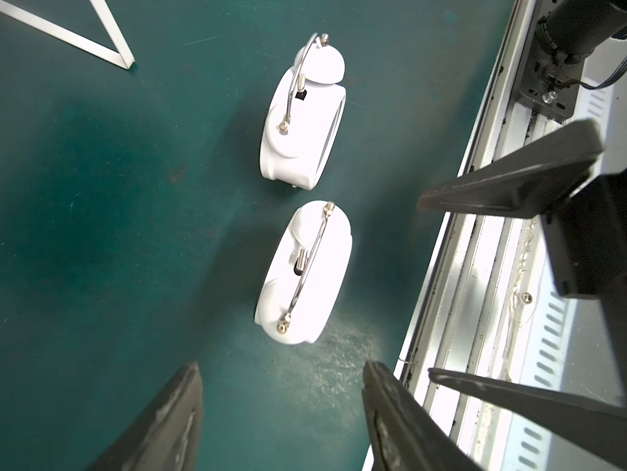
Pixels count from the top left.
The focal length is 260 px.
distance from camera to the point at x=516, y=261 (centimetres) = 29
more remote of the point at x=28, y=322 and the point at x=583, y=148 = point at x=28, y=322
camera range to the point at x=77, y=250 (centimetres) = 21
